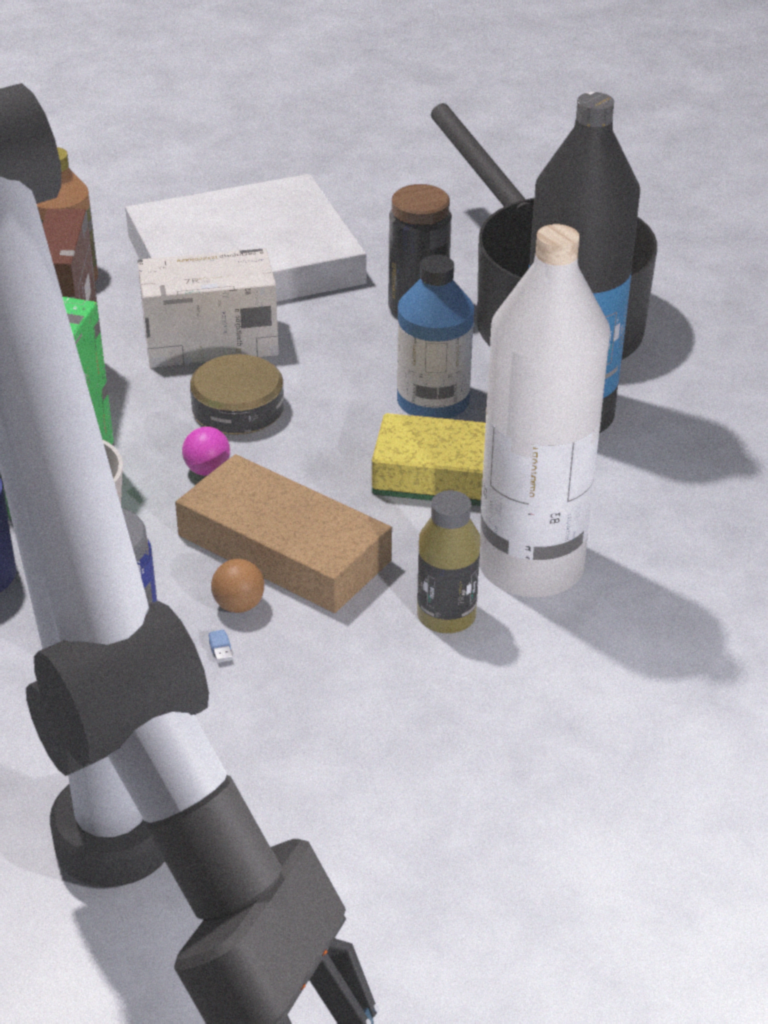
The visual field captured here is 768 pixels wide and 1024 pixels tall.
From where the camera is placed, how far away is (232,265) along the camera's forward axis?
1.64 metres

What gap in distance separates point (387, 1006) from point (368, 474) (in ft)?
1.78

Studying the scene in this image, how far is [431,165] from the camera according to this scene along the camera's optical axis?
6.402ft

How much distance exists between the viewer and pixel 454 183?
1921mm

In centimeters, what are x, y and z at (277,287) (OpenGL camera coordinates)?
(-10.6, 22.3, -172.4)

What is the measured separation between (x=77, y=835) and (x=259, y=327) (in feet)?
2.03

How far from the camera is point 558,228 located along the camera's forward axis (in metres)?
1.25

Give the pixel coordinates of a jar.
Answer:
(415,235)

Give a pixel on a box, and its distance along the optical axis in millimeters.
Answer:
(257, 222), 1782 millimeters

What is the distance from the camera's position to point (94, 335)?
143.1 centimetres

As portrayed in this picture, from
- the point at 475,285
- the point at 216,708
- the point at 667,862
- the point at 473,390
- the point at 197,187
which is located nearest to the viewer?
the point at 667,862

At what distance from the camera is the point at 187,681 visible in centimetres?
88.9

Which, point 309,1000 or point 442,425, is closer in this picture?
point 309,1000

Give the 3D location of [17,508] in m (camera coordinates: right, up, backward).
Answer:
(-0.215, 0.002, -1.020)

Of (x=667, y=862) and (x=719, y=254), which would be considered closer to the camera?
(x=667, y=862)

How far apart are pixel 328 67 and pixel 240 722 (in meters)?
1.10

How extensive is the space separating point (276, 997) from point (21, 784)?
16.92 inches

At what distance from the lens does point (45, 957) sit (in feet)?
3.73

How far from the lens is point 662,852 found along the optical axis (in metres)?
1.21
